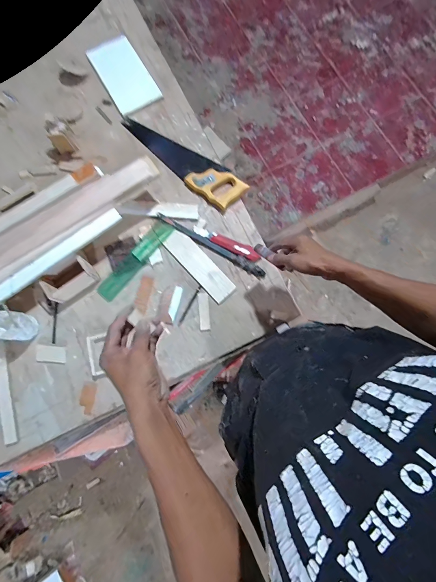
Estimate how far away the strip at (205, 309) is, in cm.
69.7
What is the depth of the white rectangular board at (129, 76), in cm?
83.8
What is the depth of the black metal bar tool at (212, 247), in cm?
72.6
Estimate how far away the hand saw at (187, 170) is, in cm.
78.8
